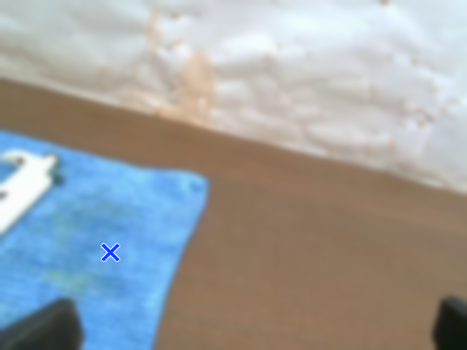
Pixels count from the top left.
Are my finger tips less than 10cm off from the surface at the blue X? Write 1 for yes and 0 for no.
0
